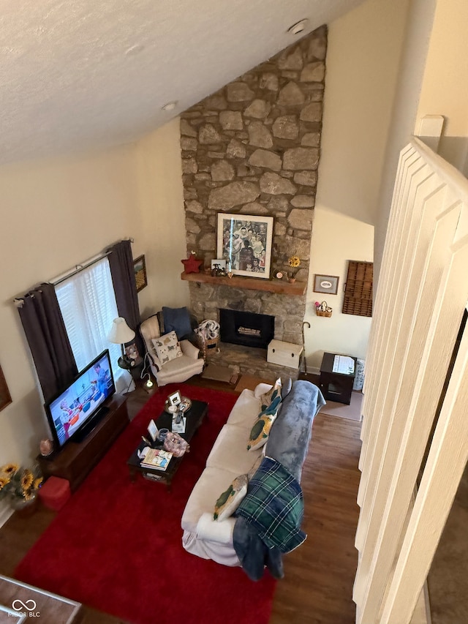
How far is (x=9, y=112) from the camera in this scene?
1.95 m

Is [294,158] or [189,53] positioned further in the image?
[294,158]

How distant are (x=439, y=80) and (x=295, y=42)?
2.87 metres

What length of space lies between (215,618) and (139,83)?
3.60 metres

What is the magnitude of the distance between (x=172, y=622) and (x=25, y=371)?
2.31m

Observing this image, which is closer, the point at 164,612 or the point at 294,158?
the point at 164,612

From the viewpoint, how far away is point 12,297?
11.1 feet

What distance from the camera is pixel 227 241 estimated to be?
16.5 ft

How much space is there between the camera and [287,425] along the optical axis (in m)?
3.56

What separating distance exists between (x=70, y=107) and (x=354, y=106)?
294 cm

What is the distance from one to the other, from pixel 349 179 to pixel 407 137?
246 centimetres

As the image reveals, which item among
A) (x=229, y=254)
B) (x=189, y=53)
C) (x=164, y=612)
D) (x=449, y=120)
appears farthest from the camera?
(x=229, y=254)

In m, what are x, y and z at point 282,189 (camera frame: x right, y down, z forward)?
(0.55, -1.38, 4.60)

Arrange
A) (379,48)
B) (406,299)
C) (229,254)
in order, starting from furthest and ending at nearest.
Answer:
(229,254), (379,48), (406,299)

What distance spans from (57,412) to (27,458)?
601 millimetres

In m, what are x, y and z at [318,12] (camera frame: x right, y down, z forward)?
(0.63, -2.25, 3.06)

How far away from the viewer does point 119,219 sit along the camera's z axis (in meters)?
4.77

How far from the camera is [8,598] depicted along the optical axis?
110 inches

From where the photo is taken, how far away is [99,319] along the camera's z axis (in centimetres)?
453

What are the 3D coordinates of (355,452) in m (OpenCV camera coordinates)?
(1.27, 1.48, 4.29)

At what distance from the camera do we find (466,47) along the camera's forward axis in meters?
1.53

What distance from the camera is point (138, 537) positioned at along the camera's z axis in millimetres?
3449
